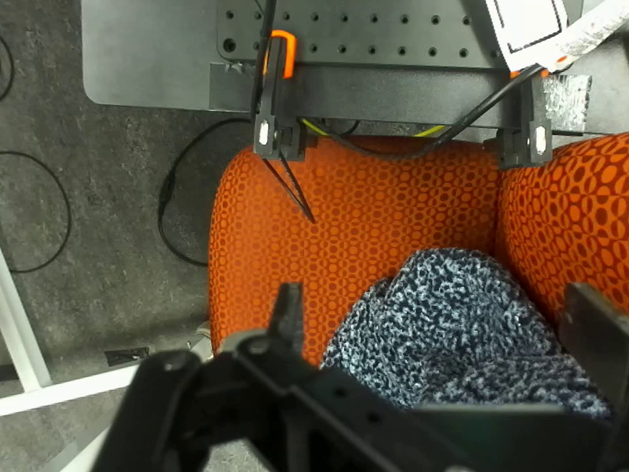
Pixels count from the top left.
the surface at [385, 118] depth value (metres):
0.431
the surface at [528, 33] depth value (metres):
0.359
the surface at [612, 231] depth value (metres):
0.304
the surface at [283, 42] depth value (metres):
0.409
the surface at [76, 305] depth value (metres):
1.404
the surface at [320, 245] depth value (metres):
0.710
